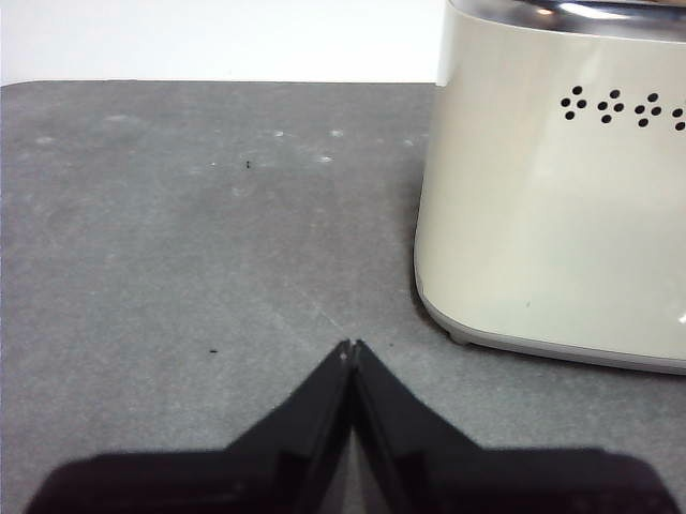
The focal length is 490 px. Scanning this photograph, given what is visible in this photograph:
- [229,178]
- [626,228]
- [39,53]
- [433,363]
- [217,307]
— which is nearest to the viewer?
[626,228]

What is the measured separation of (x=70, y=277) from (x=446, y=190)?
0.253 meters

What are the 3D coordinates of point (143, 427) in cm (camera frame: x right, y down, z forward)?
(-10.0, 8.2, 23.4)

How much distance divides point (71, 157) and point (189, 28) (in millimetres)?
286

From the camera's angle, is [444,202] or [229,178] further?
[229,178]

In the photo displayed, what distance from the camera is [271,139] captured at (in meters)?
0.526

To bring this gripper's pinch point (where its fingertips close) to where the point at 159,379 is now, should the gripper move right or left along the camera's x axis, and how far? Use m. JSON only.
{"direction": "left", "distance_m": 0.101}

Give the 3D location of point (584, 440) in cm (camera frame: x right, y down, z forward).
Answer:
(11.0, 8.7, 23.2)

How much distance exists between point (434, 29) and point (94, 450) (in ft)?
2.147

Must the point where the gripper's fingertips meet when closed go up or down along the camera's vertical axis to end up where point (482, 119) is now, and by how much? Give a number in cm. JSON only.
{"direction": "up", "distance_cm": 8.4}

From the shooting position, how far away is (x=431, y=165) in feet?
0.823

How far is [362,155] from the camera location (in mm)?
498

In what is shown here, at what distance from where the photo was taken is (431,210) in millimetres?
257

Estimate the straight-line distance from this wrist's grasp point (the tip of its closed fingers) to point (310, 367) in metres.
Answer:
0.140

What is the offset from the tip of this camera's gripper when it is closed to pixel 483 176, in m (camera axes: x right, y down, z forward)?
(0.058, -0.063, 0.081)

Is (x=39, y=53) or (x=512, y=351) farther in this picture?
(x=39, y=53)

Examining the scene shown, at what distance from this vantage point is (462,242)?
239 mm

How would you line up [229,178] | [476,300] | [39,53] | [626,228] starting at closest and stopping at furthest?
[626,228] < [476,300] < [229,178] < [39,53]

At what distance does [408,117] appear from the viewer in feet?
1.932

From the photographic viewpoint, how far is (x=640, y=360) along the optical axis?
0.251 meters

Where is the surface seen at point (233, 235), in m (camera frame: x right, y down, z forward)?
(-0.090, -0.017, 0.373)

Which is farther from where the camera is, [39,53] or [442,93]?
[39,53]

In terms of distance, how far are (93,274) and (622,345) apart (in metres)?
0.321

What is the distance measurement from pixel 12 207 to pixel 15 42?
1.311ft

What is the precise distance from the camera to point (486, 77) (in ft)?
0.634

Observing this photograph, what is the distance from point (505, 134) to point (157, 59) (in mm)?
627

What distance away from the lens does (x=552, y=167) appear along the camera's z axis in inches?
7.80
